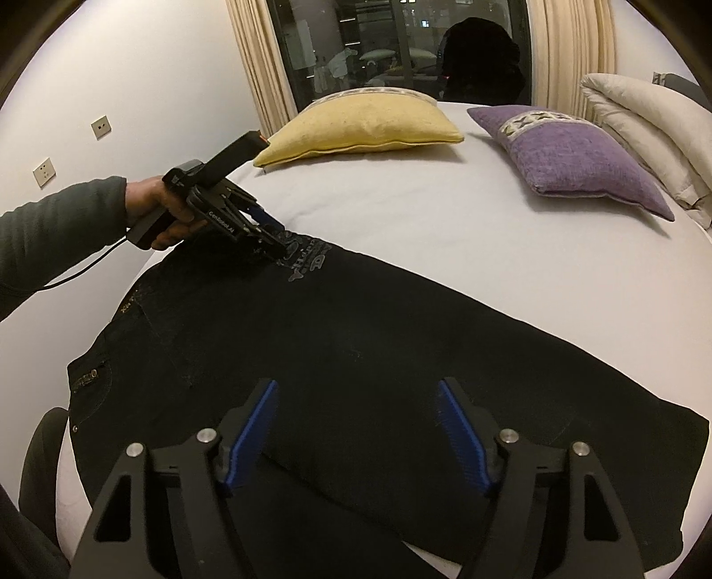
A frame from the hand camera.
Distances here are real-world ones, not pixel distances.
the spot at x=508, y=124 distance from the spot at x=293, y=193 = 19.9 inches.
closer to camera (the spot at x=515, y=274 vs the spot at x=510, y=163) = The spot at x=515, y=274.
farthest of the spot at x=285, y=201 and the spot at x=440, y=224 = The spot at x=285, y=201.
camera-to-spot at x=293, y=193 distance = 17.7 inches.
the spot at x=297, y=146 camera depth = 20.5 inches.
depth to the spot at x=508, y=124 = 17.5 inches.
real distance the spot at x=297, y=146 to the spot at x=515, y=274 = 20.0 inches.
